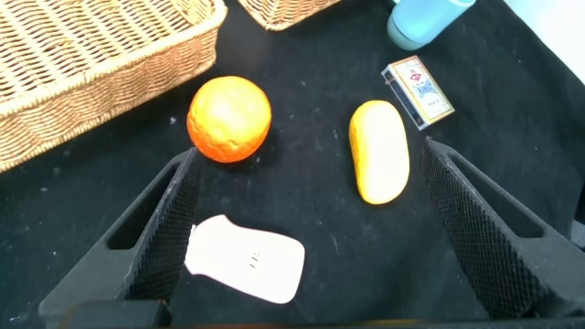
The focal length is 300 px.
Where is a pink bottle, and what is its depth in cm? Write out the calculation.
Position in the image: (244, 259)
Opposite edges: (235, 289), (255, 229)
Size in the image = √((255 − 235)² + (289 − 229)²) = 63 px
Actual size ≈ 4.9 cm
Distance from the camera = focal length × actual size ÷ size in the image = 300 × 4.9 ÷ 63 = 23.3 cm
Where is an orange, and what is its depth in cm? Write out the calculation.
Position in the image: (228, 119)
Opposite edges: (215, 160), (242, 78)
Size in the image = √((242 − 215)² + (160 − 78)²) = 86 px
Actual size ≈ 7.4 cm
Distance from the camera = focal length × actual size ÷ size in the image = 300 × 7.4 ÷ 86 = 25.8 cm
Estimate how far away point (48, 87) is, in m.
0.192
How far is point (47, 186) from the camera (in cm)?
23.3
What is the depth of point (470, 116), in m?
0.441
